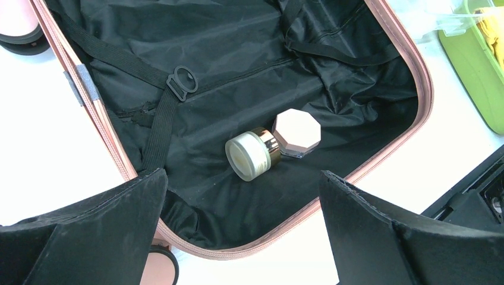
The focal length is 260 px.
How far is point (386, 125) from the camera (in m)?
0.39
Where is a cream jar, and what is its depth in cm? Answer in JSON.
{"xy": [252, 155], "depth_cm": 30.4}
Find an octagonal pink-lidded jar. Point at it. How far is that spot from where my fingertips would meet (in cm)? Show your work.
Where the fingertips would meet: at (241, 175), depth ≈ 14.9 cm
Octagonal pink-lidded jar: at (296, 131), depth ≈ 35.1 cm
Forward = object depth - fingertip depth = 35.1 - 14.9 = 20.2 cm
Right of the fingertips ≈ 6.8 cm
Down from the fingertips ≈ -3.6 cm
Distance = √(forward² + right² + down²) = √(20.2² + 6.8² + (-3.6)²) = 21.6 cm
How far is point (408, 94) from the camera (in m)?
0.38
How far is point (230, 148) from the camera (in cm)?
32.2
